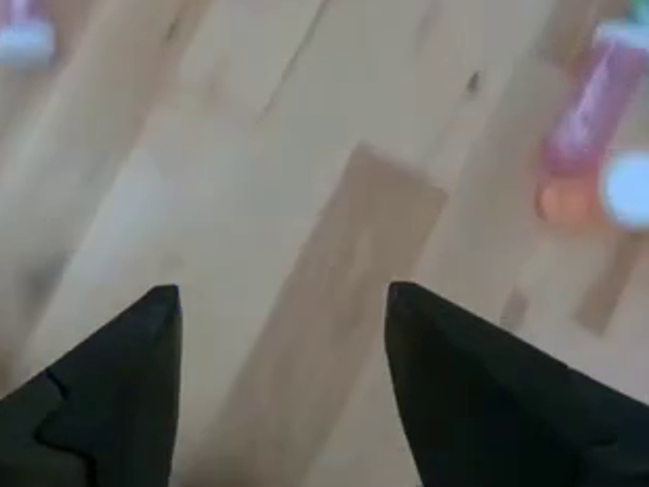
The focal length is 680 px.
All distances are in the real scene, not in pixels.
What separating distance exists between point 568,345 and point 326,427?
11.2 centimetres

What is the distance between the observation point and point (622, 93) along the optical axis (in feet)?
1.01

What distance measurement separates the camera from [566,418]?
0.07 meters

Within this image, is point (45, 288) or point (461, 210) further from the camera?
point (461, 210)

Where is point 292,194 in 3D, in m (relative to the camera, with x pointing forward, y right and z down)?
(0.301, -0.015, -0.022)

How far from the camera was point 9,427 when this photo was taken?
0.197 ft

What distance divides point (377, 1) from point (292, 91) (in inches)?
2.25

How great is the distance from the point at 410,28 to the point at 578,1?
0.08 meters

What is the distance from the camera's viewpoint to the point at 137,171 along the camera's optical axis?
0.29 m

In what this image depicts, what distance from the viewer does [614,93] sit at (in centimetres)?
30.9

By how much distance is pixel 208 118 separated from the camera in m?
0.30

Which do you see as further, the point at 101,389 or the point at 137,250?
the point at 137,250

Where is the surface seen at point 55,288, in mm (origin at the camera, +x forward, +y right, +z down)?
(284, -117, 20)

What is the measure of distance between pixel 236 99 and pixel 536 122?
0.14 m

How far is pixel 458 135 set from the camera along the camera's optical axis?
1.028 ft

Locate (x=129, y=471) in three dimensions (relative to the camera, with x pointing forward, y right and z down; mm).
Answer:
(70, -20, 24)

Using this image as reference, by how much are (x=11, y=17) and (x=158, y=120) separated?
0.263 feet

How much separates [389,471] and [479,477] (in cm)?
23.5

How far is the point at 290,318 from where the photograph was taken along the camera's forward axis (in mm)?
300

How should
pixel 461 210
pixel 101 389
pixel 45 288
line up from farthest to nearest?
pixel 461 210 > pixel 45 288 > pixel 101 389

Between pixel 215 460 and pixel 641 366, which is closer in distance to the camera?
pixel 215 460

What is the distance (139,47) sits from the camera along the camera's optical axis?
0.956 feet

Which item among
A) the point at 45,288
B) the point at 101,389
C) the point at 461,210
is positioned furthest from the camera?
the point at 461,210
